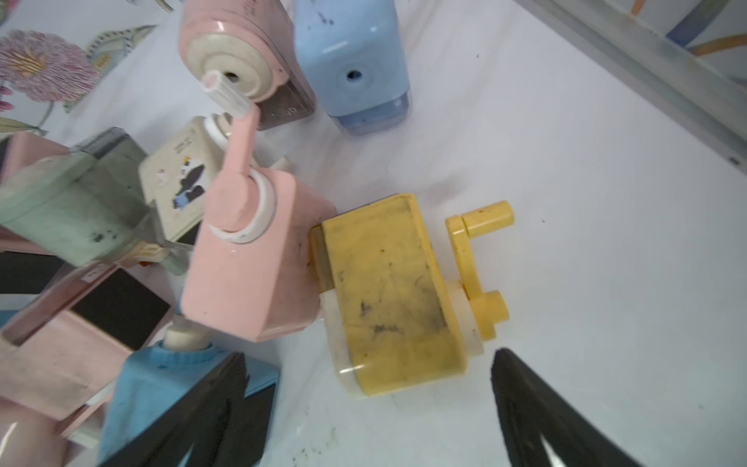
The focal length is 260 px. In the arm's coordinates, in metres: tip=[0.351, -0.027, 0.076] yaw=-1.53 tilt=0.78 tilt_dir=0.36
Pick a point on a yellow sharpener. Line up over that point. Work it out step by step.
Yellow sharpener: at (388, 290)
Where the gripper would land: (378, 361)
Error right in the image ≈ 0.005 m
Error up in the image ≈ 0.027 m
Image right, in the arm's axes = (cos(yaw), sin(yaw)) = (cos(-1.53), sin(-1.53)) = (0.041, -0.999)
Image up, in the arm's axes = (-sin(yaw), cos(yaw)) = (0.999, 0.041)
Move = error right × image right + error up × image up = 0.005 × (0.041, -0.999) + 0.027 × (0.999, 0.041) = (0.027, -0.004) m
Goal = tip + move = (0.351, -0.027) + (0.027, -0.004) = (0.378, -0.031) m
Length of the move = √(0.027² + (-0.004)²) = 0.027 m
Already lined up (within 0.02 m)? 0.027 ≥ 0.02, so no
